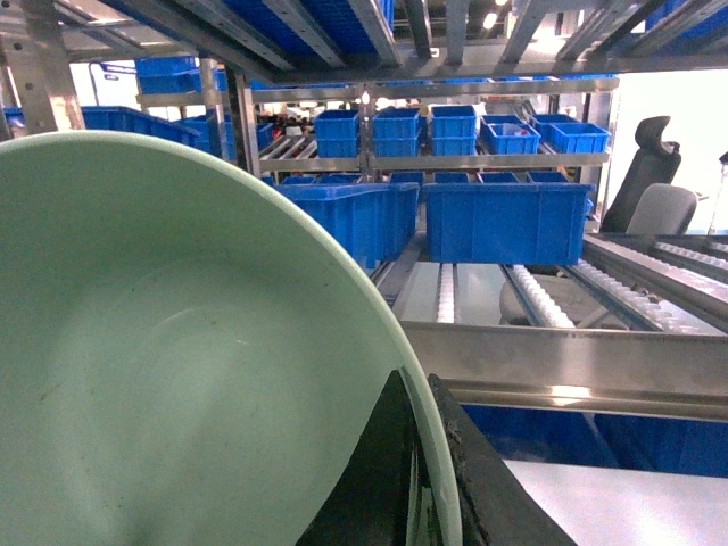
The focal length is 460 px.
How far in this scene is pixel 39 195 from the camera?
85 mm

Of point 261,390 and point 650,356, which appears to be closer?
point 261,390

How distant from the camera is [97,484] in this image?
11.8 cm

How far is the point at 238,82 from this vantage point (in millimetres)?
1142

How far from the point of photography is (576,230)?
96.2 cm

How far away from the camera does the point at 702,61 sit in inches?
43.96

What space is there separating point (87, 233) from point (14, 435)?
0.06 m

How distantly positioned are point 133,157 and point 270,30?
3.555ft

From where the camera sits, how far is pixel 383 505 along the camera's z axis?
2.51 inches

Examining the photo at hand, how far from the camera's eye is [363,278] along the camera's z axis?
0.232ft

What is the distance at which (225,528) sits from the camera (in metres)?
0.11

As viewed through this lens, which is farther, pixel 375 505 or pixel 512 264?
pixel 512 264

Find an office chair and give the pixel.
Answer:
(654, 171)

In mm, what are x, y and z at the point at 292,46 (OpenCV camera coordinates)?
(-193, -574, 1091)

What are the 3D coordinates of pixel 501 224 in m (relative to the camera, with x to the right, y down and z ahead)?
(0.274, -0.125, 0.969)

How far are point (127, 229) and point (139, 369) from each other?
4.0cm

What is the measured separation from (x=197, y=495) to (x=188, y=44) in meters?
1.02

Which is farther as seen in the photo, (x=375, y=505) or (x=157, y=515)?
(x=157, y=515)

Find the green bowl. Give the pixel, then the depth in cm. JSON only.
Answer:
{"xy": [172, 364], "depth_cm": 11.9}
